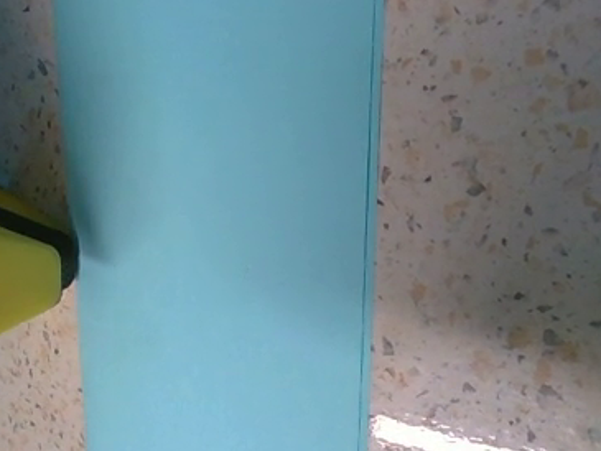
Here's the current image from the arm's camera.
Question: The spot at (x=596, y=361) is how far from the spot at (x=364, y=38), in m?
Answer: 0.069 m

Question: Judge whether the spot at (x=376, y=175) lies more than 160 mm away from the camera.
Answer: no

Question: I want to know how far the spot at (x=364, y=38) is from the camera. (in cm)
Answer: 11.8 cm

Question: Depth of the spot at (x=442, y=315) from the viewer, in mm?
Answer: 115 mm

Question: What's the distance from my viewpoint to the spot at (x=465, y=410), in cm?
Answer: 11.4 cm

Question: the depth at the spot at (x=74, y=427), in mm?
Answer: 202 mm

